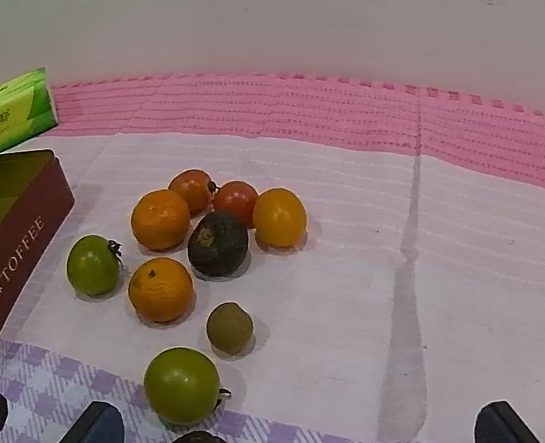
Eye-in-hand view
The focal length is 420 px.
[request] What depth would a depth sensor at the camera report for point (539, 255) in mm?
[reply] 254 mm
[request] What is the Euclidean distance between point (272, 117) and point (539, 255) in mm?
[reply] 272 mm
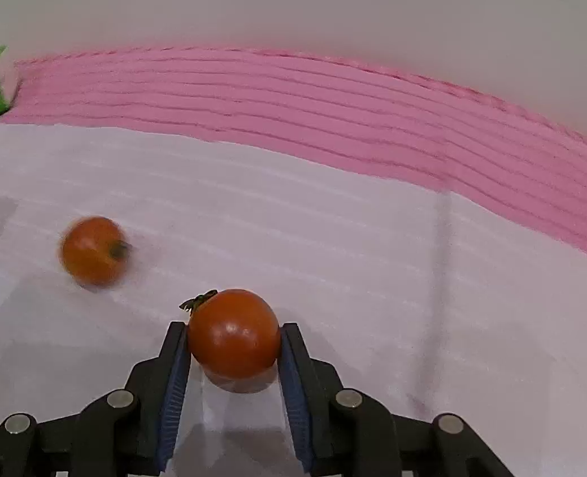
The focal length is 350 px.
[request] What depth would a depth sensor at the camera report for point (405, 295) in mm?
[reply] 154 mm
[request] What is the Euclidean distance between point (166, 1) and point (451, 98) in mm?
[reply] 283 mm
